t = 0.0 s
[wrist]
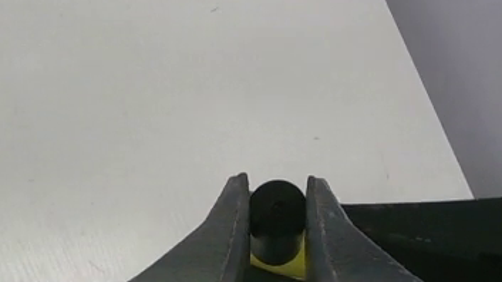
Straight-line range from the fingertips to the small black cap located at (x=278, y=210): 0.012 meters.
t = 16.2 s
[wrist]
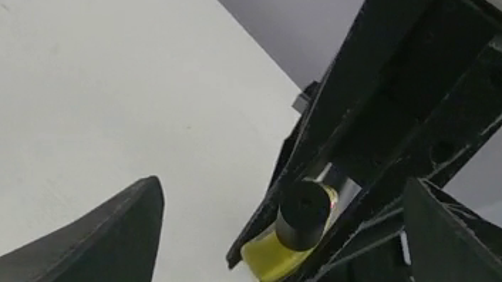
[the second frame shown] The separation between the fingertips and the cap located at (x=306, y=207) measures 0.041 meters.
